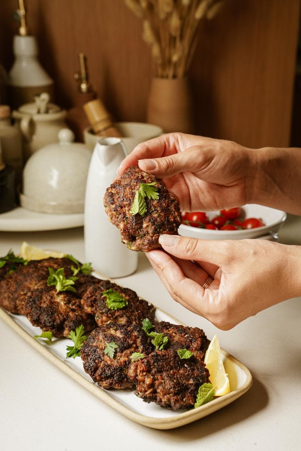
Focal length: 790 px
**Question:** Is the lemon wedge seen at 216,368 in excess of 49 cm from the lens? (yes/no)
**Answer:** Yes.

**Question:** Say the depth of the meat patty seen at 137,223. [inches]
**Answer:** Close to 35.9 in.

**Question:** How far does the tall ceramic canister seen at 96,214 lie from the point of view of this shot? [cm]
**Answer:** 109.2 cm from the camera.

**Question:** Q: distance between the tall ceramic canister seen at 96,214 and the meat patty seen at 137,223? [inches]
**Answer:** Close to 7.5 in.

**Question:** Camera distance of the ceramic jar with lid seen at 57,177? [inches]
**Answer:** I'd say 47.4 in.

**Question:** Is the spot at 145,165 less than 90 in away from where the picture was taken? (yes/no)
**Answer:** Yes.

